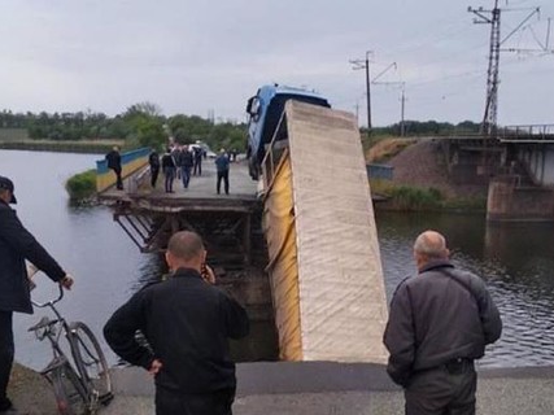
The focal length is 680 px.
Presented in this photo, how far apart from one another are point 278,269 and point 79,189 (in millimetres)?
46588

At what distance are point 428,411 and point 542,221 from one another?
165 ft

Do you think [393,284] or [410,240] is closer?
[393,284]

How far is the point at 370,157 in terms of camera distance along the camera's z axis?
67.9 metres

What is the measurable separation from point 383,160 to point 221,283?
46178mm

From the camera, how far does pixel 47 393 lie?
606cm

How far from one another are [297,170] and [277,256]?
194 cm

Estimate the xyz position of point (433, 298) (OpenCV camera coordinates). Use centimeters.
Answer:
(94, 55, 403)

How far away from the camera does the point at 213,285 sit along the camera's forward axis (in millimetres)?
3928

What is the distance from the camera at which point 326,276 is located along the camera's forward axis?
12.8 m

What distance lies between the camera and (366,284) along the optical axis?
12764mm

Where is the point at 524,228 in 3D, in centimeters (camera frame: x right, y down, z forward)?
(1738, 150, 4698)

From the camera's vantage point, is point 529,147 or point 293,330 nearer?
point 293,330

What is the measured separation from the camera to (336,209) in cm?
1413

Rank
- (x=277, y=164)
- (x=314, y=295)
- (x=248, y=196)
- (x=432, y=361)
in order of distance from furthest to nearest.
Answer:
(x=248, y=196)
(x=277, y=164)
(x=314, y=295)
(x=432, y=361)

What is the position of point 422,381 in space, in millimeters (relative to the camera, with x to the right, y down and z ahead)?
(876, 1053, 4075)

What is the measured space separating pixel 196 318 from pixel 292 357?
8.92 meters

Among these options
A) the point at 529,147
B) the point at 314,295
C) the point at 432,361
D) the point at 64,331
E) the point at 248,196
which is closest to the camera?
the point at 432,361

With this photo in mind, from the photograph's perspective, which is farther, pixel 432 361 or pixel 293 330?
pixel 293 330

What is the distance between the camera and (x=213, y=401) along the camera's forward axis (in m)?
3.80

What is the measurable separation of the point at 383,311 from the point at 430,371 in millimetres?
8370

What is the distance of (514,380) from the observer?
6828 millimetres

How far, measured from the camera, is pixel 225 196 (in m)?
22.1
